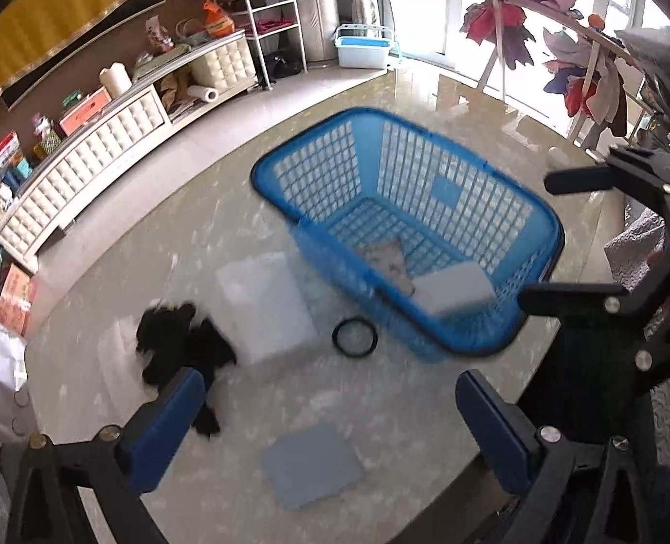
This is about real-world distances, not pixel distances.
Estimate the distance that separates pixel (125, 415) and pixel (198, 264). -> 230 mm
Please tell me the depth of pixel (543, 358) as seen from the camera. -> 284 mm
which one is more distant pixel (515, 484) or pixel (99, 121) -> Pixel (99, 121)
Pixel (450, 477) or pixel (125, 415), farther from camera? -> Pixel (125, 415)
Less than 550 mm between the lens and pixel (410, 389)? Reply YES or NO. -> YES
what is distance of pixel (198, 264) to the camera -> 386 mm
